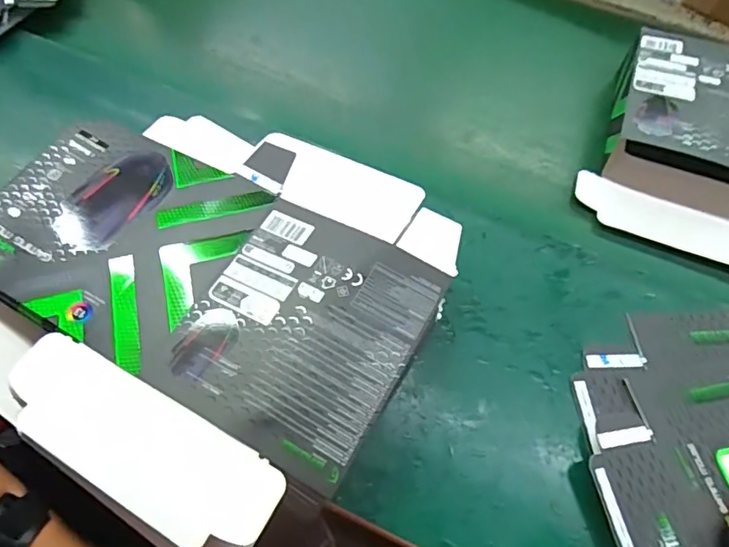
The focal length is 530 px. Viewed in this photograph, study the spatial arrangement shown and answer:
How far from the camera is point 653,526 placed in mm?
394

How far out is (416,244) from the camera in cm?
42.1

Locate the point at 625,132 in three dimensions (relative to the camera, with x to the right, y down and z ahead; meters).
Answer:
(0.256, -0.139, 0.561)

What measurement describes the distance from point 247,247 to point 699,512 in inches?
15.16

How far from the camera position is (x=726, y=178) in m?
0.581

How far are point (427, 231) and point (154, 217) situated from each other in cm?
22.1

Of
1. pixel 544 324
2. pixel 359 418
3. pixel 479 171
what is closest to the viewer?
pixel 359 418

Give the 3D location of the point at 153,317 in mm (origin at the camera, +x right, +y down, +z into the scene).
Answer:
(-157, 33, 380)

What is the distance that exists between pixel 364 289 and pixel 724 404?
0.310m

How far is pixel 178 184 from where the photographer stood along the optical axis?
0.448m

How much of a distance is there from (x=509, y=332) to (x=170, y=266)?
287mm

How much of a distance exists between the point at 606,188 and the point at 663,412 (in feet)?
0.751

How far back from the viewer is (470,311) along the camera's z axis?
1.550 feet

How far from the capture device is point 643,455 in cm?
42.0

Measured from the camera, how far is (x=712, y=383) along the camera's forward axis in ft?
1.526

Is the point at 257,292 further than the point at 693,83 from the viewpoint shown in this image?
No

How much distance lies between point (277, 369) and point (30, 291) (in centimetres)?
20.7

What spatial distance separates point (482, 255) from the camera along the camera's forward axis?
503 millimetres

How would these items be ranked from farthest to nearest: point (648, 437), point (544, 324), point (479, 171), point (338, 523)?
point (338, 523) > point (479, 171) > point (544, 324) > point (648, 437)

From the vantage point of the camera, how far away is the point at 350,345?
370 millimetres

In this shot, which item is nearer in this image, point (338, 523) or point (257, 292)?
point (257, 292)

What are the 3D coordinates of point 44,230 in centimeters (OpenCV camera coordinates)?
(-26.2, -3.5, 41.2)

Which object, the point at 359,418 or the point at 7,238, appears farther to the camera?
the point at 7,238
